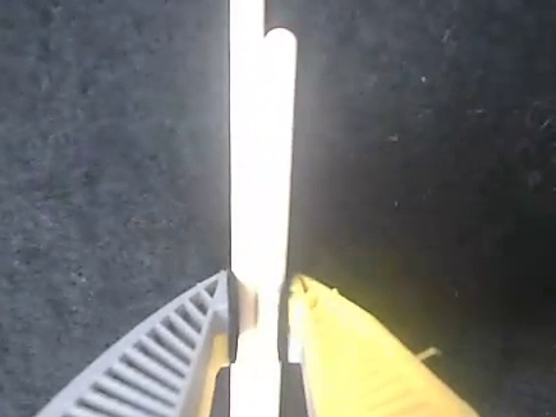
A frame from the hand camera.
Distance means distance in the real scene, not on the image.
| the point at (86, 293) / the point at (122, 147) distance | 33mm |
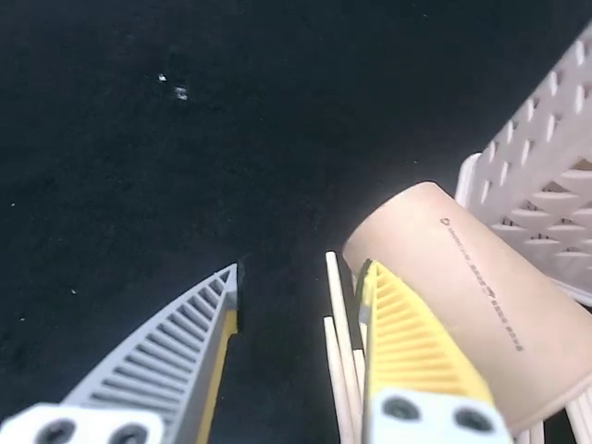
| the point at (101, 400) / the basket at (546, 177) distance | 162mm |
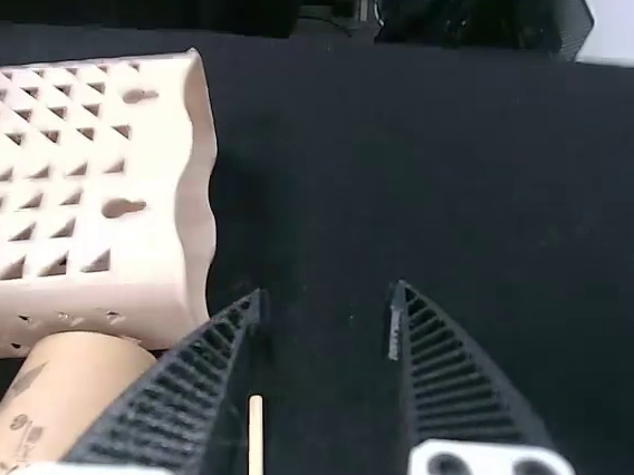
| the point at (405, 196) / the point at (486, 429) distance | 218mm |
